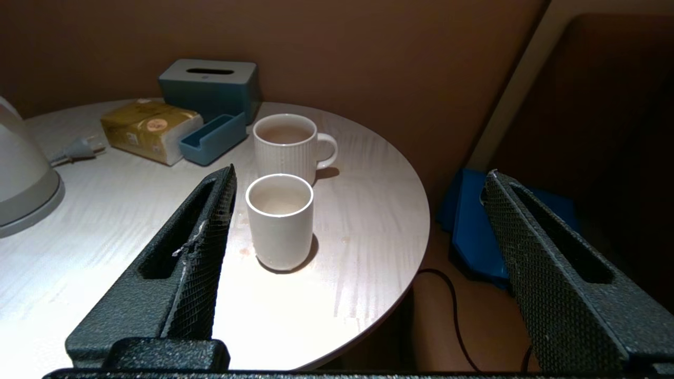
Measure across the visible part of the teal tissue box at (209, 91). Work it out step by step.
Actual size ≈ 18.5 cm
Edges: (161, 89), (260, 94)
Size in the image = √((260 - 161)² + (94 - 89)²) = 99 px
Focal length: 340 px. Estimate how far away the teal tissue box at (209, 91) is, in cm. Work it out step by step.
Distance from the camera = focal length · actual size / size in the image = 340 · 18.5 / 99 = 63.5 cm
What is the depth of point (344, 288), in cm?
40.0
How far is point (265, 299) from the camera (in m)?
0.39
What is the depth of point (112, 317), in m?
0.07
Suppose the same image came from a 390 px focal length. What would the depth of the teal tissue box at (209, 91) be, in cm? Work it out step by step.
Distance from the camera = focal length · actual size / size in the image = 390 · 18.5 / 99 = 72.9 cm
